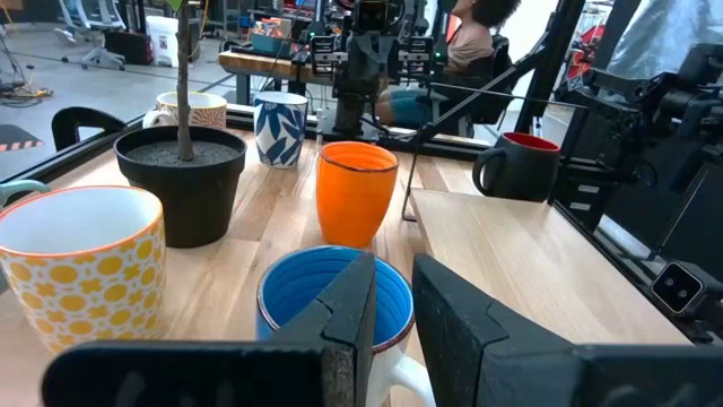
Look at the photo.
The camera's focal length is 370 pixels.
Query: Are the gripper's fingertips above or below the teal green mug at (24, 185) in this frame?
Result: In the frame, the gripper's fingertips are below the teal green mug at (24, 185).
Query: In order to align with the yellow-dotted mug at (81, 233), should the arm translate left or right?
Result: Left for the yellow-dotted mug at (81, 233).
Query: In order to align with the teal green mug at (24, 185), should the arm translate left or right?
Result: Left for the teal green mug at (24, 185).
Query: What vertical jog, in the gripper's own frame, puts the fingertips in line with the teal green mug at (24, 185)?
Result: For the arm to point straight at the teal green mug at (24, 185), its up/down shift in the gripper's frame is 2.9 cm down.
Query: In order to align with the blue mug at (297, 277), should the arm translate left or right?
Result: Left for the blue mug at (297, 277).
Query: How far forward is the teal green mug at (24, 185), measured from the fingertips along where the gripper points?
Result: Looks like 18.3 cm.
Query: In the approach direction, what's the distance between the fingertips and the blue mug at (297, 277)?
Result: Roughly 10.6 cm.
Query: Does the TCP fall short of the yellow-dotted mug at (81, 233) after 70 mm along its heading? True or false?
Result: true
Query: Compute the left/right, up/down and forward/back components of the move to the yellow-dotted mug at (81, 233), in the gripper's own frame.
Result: Move the gripper 20.0 cm to the left, 4.5 cm down and 12.5 cm forward.
